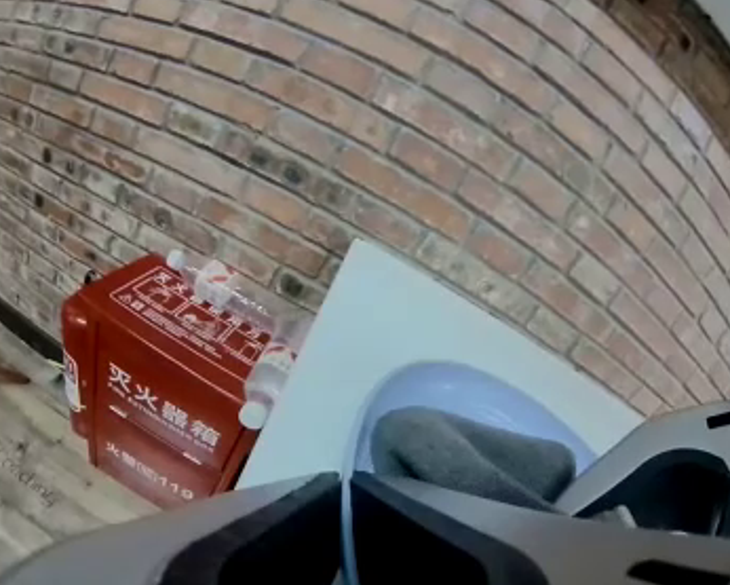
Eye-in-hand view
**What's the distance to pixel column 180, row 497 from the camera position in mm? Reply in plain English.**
Seen from the camera, pixel column 180, row 497 lies at a depth of 532 millimeters.

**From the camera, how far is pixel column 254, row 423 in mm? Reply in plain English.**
Measured from the camera, pixel column 254, row 423 is 373 millimeters away.

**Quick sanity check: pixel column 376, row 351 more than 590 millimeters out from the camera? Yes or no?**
no

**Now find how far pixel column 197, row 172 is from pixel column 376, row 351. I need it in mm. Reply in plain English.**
Going straight from pixel column 376, row 351 to pixel column 197, row 172 covers 463 millimeters.

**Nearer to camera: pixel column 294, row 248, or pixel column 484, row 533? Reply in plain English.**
In the depth comparison of pixel column 294, row 248 and pixel column 484, row 533, the closer one is pixel column 484, row 533.

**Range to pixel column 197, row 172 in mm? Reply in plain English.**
Pixel column 197, row 172 is at a depth of 496 millimeters.

